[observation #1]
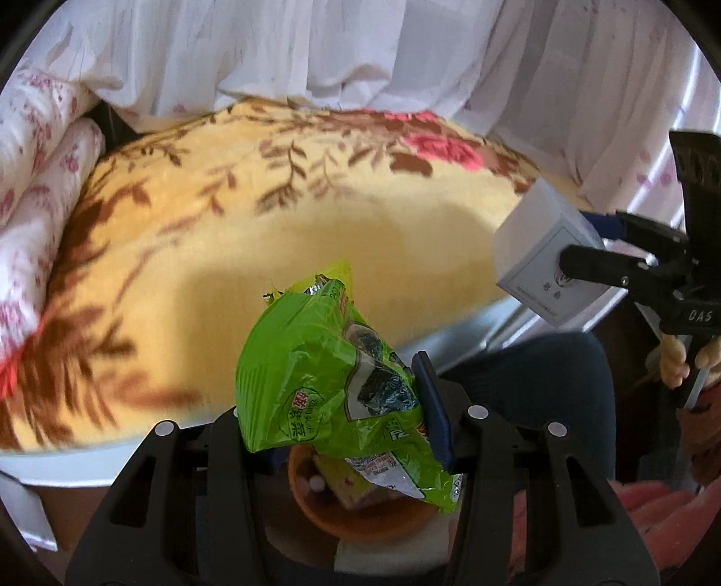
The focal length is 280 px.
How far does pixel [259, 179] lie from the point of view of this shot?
346 mm or so.

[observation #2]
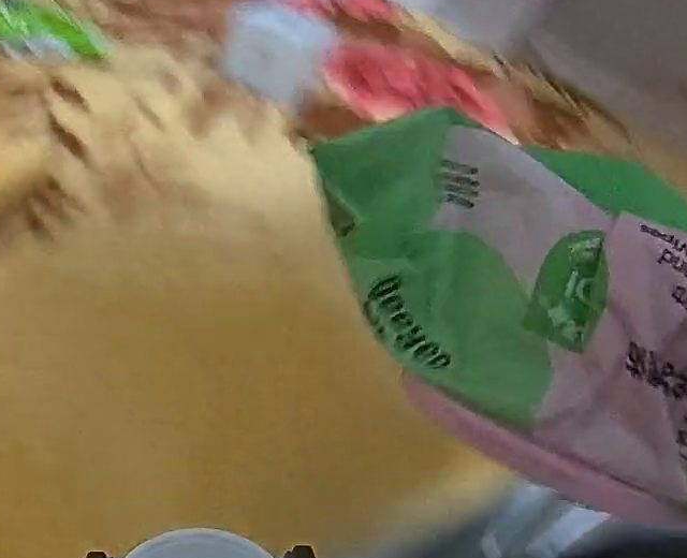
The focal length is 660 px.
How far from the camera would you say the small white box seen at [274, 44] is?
487 mm.

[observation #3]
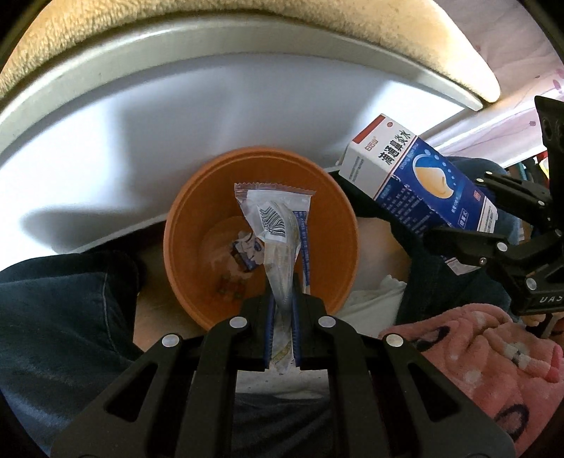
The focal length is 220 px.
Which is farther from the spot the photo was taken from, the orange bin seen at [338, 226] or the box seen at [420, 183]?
The orange bin is deeper.

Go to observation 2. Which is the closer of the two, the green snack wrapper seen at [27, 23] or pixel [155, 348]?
I'd say pixel [155, 348].

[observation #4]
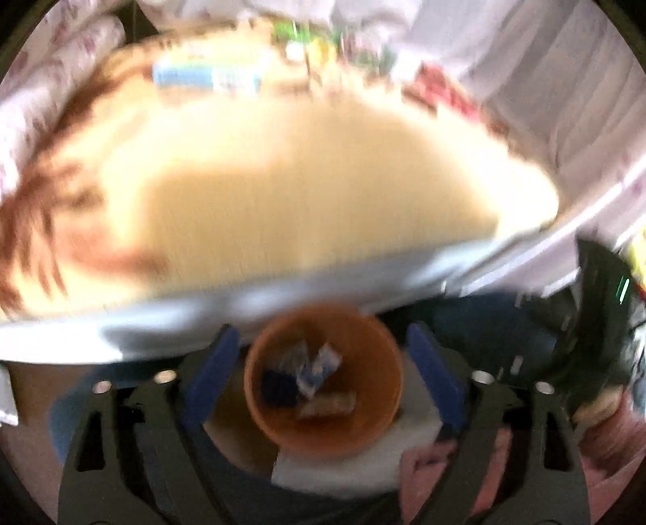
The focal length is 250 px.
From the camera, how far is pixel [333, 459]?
283 mm or so.

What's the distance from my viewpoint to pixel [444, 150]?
Approximately 229 mm.

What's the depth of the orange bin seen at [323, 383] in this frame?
About 506 mm from the camera.

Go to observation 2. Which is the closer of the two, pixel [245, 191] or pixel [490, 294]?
Pixel [490, 294] is nearer.

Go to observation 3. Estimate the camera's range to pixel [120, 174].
Its depth is about 176 mm.

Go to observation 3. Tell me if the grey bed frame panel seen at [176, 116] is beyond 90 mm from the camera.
Yes.

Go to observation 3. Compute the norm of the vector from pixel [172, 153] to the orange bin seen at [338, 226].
Looks like 236 mm.

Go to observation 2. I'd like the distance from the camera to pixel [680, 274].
About 132 mm.

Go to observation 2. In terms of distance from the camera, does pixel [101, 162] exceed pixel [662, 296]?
Yes.

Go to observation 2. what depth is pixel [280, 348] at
Its depth is about 261 mm.

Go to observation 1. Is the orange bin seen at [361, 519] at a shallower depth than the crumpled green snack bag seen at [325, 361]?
No.

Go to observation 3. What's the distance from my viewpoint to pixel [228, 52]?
Approximately 84 mm.

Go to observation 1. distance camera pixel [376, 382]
84 mm from the camera.

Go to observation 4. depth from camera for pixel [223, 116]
Roughly 163 mm.

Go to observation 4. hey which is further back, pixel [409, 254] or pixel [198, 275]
Looks like pixel [409, 254].

